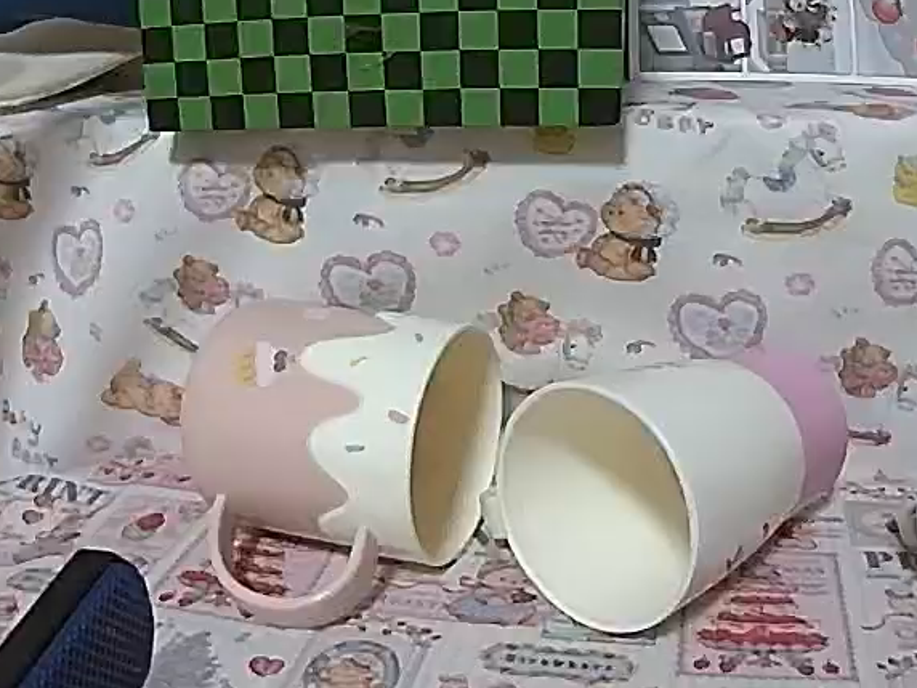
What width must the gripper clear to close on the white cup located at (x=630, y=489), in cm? 6.8 cm
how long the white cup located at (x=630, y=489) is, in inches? 4.6 in
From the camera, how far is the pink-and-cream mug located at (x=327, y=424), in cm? 29.5 cm
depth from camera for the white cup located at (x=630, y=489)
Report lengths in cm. 32.1 cm
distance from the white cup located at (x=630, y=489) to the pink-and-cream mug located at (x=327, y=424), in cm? 10.1 cm
